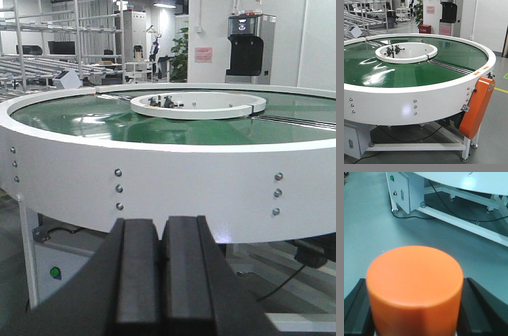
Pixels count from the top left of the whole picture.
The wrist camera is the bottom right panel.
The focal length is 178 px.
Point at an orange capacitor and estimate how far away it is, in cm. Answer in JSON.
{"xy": [414, 289], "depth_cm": 7.4}
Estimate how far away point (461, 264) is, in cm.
125.3
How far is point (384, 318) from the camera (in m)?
0.08
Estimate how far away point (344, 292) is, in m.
1.14
